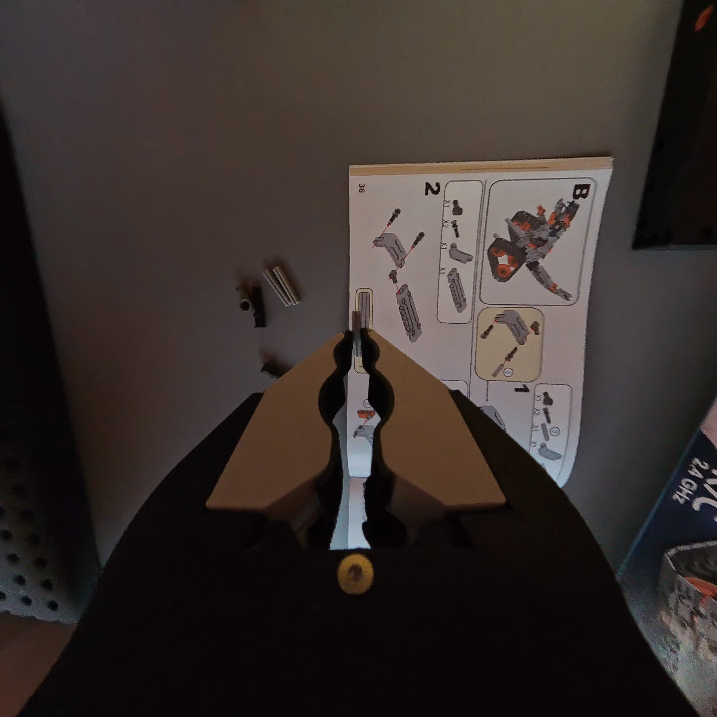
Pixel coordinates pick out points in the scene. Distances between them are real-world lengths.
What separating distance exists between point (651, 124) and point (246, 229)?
20.2 centimetres

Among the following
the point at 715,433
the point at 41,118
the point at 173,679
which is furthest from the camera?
the point at 41,118

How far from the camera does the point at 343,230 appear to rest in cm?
16.7

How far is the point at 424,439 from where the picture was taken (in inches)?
3.12

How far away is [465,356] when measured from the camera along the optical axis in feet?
0.55

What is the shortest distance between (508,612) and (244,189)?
0.20 metres

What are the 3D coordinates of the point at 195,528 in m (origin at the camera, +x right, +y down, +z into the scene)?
(-0.032, 0.033, 0.060)

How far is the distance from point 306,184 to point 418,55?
0.252 feet

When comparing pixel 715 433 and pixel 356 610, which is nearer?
pixel 356 610

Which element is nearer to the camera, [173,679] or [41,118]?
[173,679]

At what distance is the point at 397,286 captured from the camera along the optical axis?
0.553 feet

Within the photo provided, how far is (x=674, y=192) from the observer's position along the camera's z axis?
13.0 cm

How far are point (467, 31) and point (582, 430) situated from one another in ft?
0.69

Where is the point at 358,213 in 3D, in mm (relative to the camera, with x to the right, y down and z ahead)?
(0, -77, 163)

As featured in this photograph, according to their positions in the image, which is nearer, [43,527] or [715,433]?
[715,433]

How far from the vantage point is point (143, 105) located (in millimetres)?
163

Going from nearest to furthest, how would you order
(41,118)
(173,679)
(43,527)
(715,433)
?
1. (173,679)
2. (715,433)
3. (41,118)
4. (43,527)

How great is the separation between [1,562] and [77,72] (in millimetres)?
339

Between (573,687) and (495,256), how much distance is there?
159 millimetres

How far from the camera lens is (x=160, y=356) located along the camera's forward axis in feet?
0.65

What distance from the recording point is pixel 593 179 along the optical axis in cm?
14.7

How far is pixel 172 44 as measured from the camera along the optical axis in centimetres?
15.5

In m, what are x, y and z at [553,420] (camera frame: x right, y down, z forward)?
(0.103, 0.033, 0.162)
